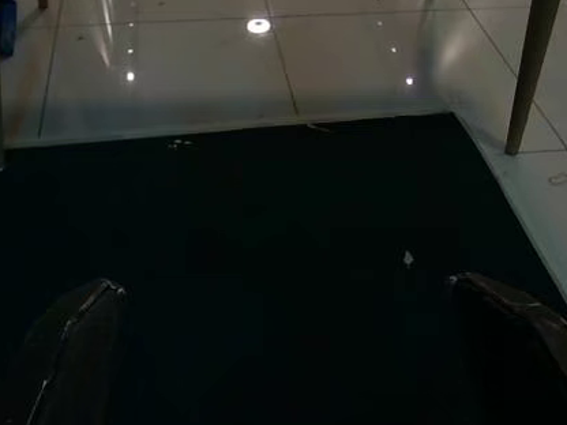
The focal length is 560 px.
[request] closer one? the spot at (94, 323) / the spot at (60, 8)
[reply] spot at (94, 323)
[request] For the log: distance between the spot at (560, 352) and the spot at (453, 158) (meters)? Round it.
[reply] 1.18
[request] Find out if the spot at (295, 76) is farther than 0.7 metres from the camera
(Y/N)
[reply] Y.
[request] distance from camera to the spot at (560, 352) (meters)? Round it.
[reply] 0.08
[request] Are the camera and the spot at (453, 158) separated by more than 0.7 metres? (Y/N)
[reply] Y.
[request] Which of the spot at (33, 394) and the spot at (27, 135) is at the front, depth-wise?
[reply] spot at (33, 394)
[request] The spot at (295, 76) and the spot at (27, 135): distance (meters)? Round it.
[reply] 0.63
